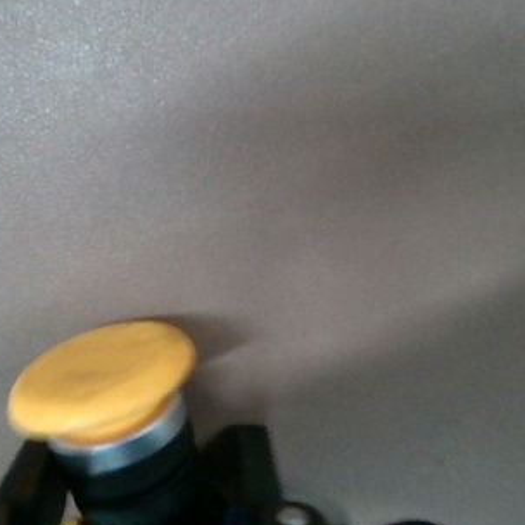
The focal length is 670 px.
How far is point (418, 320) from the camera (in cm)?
14.5
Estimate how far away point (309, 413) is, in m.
0.15
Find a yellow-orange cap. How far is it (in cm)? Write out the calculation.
Pixel: (104, 382)
Endpoints: (13, 424), (194, 346)
Size in the image = √((194 − 13)² + (424 − 346)²) = 197 px
Real size ≈ 4.0 cm
Distance = focal length × real size ÷ size in the image = 670 × 4.0 ÷ 197 = 13.6 cm
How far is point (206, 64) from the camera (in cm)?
13.9
